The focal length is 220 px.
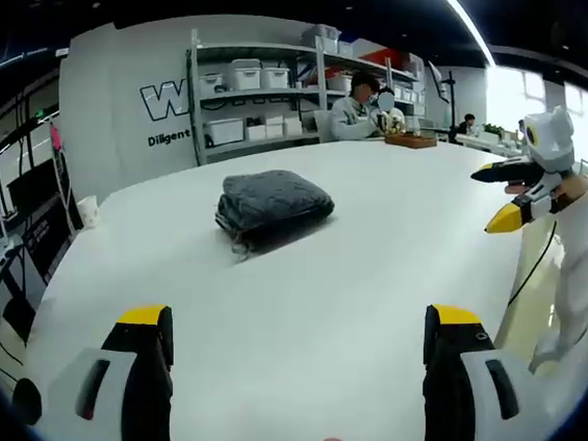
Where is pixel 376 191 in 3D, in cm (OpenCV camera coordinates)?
(20.8, -7.2, 53.0)

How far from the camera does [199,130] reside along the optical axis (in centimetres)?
184.4

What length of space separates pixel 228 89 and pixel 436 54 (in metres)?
5.264

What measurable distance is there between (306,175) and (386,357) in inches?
24.01

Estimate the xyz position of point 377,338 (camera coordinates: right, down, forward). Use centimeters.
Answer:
(8.0, 11.6, 18.2)

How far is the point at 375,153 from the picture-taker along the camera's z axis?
100.1cm

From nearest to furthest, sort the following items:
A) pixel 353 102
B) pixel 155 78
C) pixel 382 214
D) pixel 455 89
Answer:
pixel 382 214
pixel 353 102
pixel 155 78
pixel 455 89

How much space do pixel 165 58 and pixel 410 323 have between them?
118.16 inches

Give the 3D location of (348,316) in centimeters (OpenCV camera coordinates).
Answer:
(5.7, 10.2, 21.3)

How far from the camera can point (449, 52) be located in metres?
3.125

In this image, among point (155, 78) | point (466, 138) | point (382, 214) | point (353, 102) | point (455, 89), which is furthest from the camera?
point (455, 89)

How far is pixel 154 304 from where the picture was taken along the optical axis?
0.233 metres

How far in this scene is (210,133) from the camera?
2145 millimetres

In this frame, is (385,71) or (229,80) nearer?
(229,80)

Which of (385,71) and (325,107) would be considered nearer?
(325,107)

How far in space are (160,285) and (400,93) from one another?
4343mm

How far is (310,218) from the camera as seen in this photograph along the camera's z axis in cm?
39.5

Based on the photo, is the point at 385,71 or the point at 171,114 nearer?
the point at 171,114

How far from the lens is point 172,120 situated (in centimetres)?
210.9

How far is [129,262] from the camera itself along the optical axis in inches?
12.38

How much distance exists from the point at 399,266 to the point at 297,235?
17.3cm

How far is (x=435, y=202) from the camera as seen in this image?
44.6 centimetres

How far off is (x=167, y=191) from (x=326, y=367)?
2.462 feet
